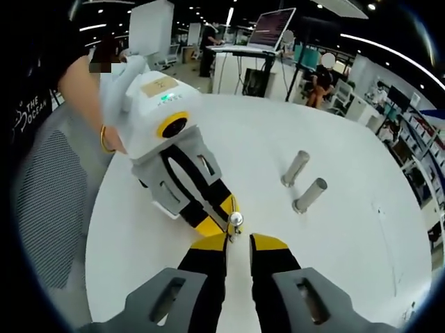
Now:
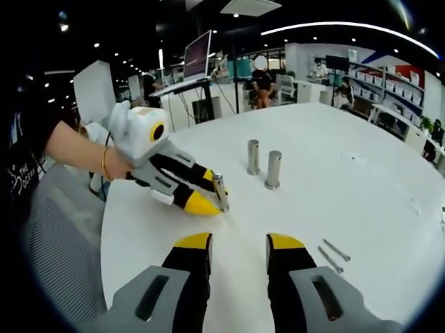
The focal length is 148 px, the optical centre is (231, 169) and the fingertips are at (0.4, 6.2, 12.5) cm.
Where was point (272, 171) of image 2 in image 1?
[308, 196]
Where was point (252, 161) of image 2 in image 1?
[292, 172]
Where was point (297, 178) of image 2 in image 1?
[325, 210]
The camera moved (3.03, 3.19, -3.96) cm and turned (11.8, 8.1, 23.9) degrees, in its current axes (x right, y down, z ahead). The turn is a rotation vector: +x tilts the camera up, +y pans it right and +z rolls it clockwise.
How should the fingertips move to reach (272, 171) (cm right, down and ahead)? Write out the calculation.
Same point in image 1: (308, 196)
Lens distortion: large, but it mostly cancels out here
Corrected for the turn = (308, 196) rotated by (-11.8, -8.1, -23.9) degrees = (296, 196)
Parallax in y = 196 - 171 = 25 px
Pixels from centre = 196 - 169 = 27 px
Depth = (focal length * move down - pixels from centre * move ahead) / parallax = (148 * 3.19 - 27 * (-3.96)) / 25 = (472.12 - (-106.92)) / 25 = 579.04 / 25 = 23.2 cm
Right of the camera ~ 6.6 cm
Down from the camera ~ 0.3 cm
From the fingertips = (right, down, depth) - fingertips = (6.6, 0.3, 23.2) - (0.4, 6.2, 12.5) = (6.2, -5.9, 10.7) cm
Between the fingers? no
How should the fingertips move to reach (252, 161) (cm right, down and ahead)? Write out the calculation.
Same point in image 1: (292, 172)
Lens distortion: too large to triangulate
Depth by eye ~ 26.5 cm
Right of the camera = (x - centre x) * depth / focal length = (252 - 231) * 26.5 / 148 = 3.8 cm
Down from the camera = (y - centre y) * depth / focal length = (161 - 169) * 26.5 / 148 = -1.4 cm
From the fingertips = (right, down, depth) - fingertips = (3.8, -1.4, 26.5) - (0.4, 6.2, 12.5) = (3.4, -7.6, 14.0) cm
Between the fingers? no
